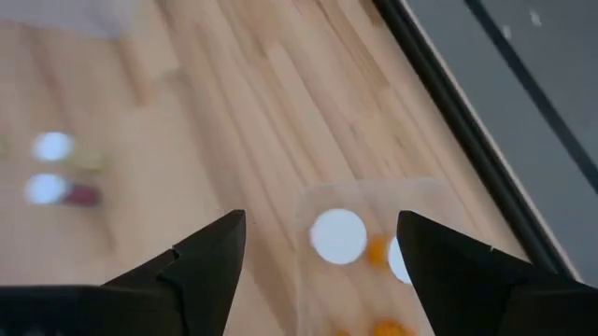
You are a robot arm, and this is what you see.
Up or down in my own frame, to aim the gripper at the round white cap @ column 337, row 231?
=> down
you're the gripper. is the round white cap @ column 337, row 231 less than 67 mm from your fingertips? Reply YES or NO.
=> NO
